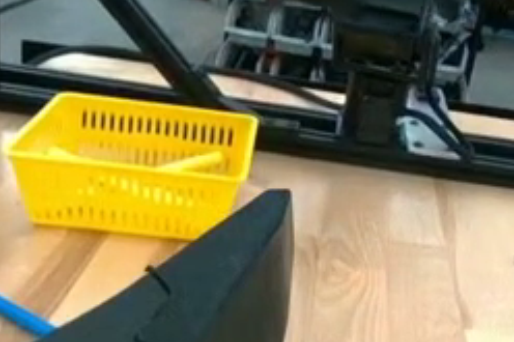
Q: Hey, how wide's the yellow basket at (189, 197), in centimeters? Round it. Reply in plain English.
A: The physical width of the yellow basket at (189, 197) comes out to 15cm.
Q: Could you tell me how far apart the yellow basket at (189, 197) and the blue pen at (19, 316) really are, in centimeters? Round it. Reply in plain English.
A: The actual distance between the yellow basket at (189, 197) and the blue pen at (19, 316) is close to 12cm.
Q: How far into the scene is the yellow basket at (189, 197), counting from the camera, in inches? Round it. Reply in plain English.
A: From the lens, the yellow basket at (189, 197) is about 17in away.
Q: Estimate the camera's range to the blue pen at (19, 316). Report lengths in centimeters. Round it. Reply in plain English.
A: Seen from the camera, the blue pen at (19, 316) lies at a depth of 35cm.
